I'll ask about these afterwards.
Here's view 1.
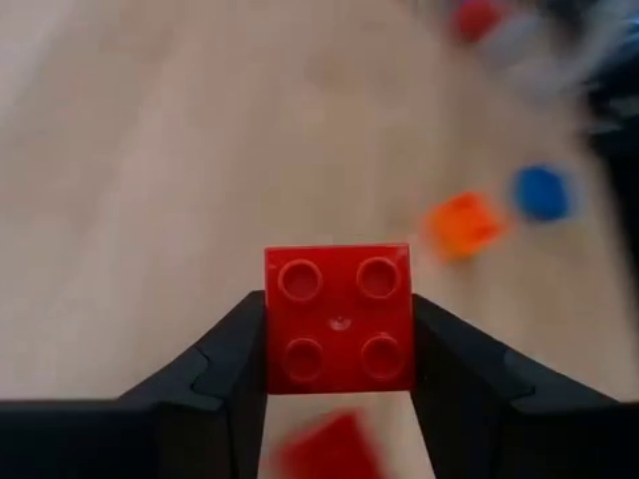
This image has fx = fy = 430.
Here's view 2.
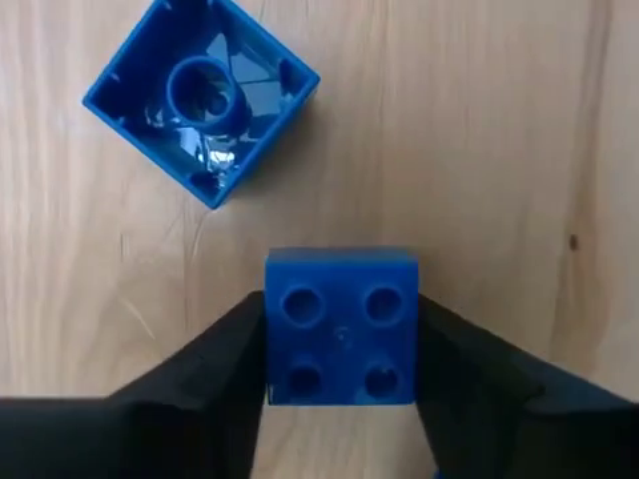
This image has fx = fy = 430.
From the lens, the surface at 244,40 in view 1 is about 24.7 cm away.
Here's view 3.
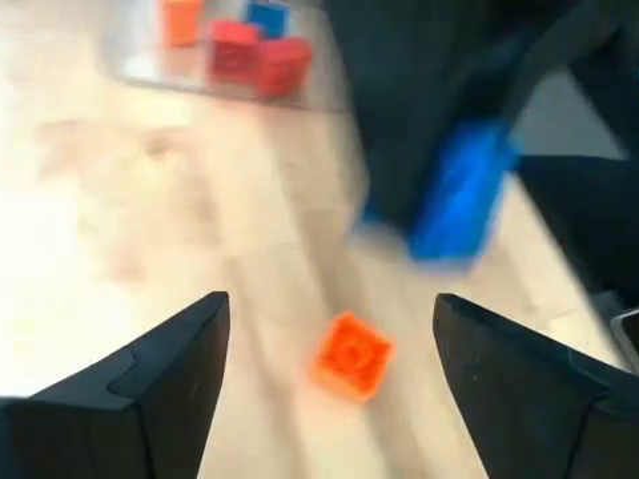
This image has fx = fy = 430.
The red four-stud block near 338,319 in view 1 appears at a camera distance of 9.1 cm.
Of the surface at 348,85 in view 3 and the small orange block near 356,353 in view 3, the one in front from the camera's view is the surface at 348,85 in view 3.
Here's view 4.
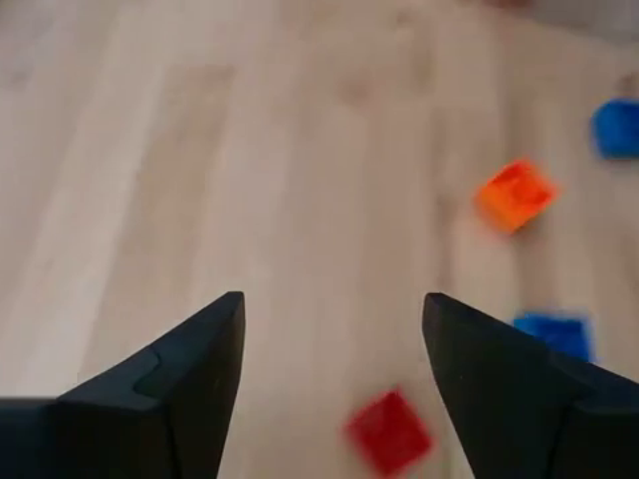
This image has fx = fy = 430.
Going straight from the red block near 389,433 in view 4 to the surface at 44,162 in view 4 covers 25.4 cm.
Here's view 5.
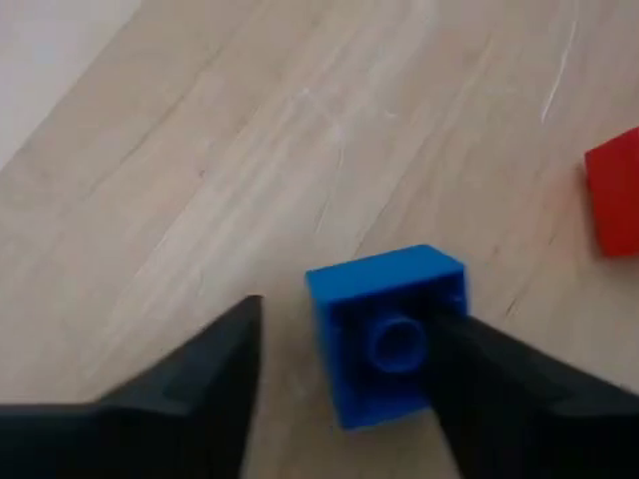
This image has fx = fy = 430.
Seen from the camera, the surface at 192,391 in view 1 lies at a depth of 6.0 cm.
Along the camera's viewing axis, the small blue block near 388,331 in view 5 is 9.7 cm out.
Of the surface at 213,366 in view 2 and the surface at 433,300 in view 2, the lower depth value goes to the surface at 213,366 in view 2.
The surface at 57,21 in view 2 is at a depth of 9.1 cm.
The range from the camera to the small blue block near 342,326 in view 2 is 8.9 cm.
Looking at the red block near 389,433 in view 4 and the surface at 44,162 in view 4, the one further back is the surface at 44,162 in view 4.
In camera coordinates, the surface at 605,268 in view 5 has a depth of 12.9 cm.
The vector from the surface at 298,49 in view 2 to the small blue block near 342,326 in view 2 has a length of 6.1 cm.
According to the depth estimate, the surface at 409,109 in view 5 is 12.9 cm from the camera.
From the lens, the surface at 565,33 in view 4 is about 34.9 cm away.
